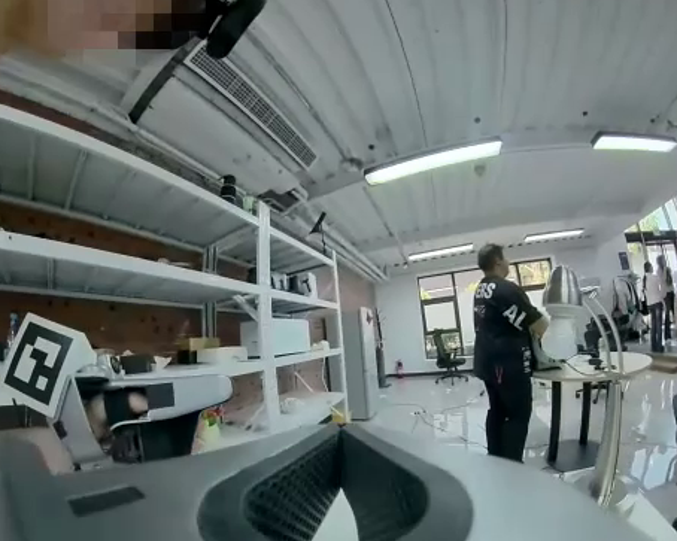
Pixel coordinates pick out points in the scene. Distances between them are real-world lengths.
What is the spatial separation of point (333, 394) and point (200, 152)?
2321 millimetres

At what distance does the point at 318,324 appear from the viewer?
9.851 ft

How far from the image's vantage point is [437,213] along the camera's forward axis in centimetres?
344.3

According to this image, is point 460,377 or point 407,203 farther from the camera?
point 460,377

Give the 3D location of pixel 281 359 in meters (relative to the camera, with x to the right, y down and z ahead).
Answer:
(-0.354, 0.537, 1.277)

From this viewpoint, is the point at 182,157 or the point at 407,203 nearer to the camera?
the point at 182,157

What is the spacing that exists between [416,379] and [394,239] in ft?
10.343

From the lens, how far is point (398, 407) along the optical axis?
2.846m

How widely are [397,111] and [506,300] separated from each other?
1.742 meters

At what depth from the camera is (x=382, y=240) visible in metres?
4.230

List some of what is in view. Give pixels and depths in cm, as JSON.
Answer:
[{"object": "person", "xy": [504, 355], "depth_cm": 115.8}]

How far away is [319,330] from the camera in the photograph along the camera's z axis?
299.7 centimetres

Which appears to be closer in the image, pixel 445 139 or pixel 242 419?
pixel 242 419

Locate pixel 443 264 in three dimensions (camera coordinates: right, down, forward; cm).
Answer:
(260.7, -20.4, 535.8)

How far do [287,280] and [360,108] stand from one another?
158.6 cm

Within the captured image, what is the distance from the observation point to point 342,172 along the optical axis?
251.5cm

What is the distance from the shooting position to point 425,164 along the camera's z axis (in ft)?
6.125

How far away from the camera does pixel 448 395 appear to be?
3068 millimetres
